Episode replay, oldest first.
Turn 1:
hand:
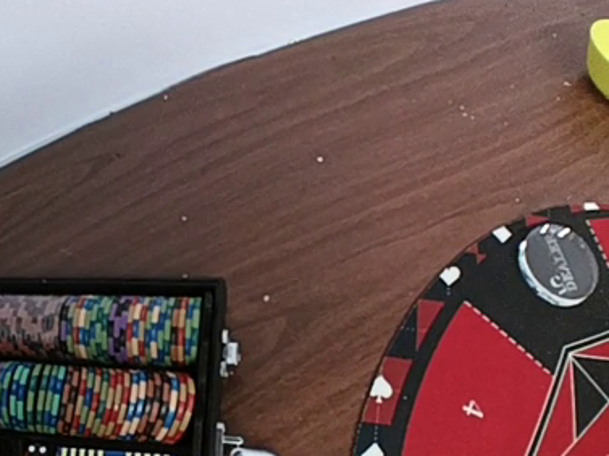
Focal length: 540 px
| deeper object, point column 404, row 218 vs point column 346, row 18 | point column 346, row 18 |
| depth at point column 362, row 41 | 500 mm |
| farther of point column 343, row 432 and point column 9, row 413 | point column 343, row 432 |
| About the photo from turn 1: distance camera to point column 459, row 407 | 304 mm |
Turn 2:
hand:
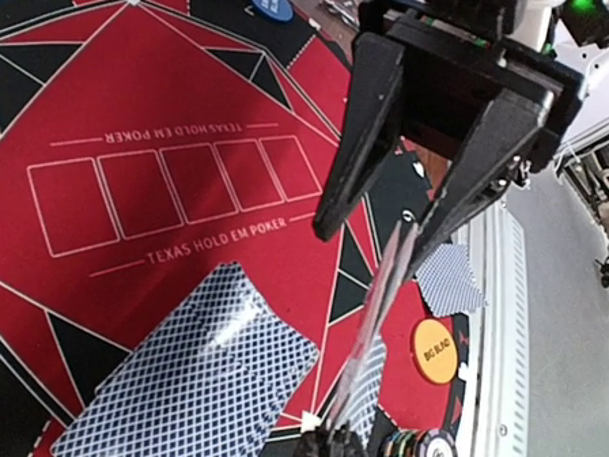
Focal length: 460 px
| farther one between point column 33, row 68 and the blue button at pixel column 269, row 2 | the blue button at pixel column 269, row 2 |
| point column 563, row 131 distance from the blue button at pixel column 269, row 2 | 286 mm |
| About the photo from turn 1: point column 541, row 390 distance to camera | 313 mm |
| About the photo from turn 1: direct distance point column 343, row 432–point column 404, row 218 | 158 mm |
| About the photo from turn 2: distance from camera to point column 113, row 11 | 253 mm |
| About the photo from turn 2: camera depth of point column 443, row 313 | 333 mm |
